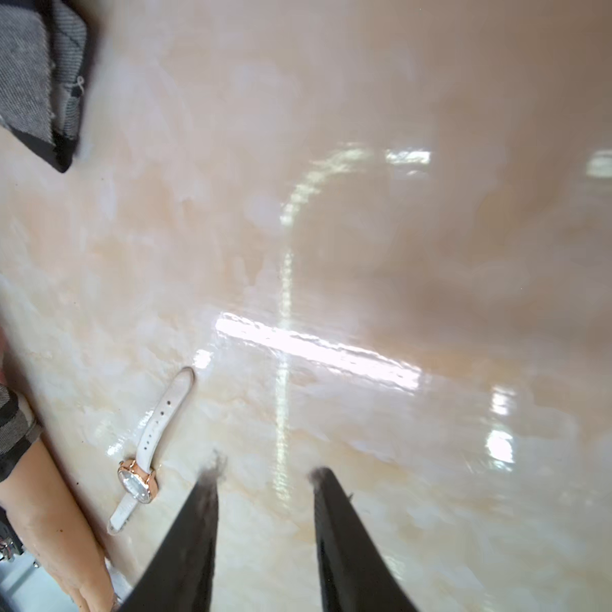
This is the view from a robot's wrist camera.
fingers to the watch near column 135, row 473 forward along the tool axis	9.3 centimeters
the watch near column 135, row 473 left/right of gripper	Left
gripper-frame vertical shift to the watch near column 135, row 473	Down: 10.9 centimeters
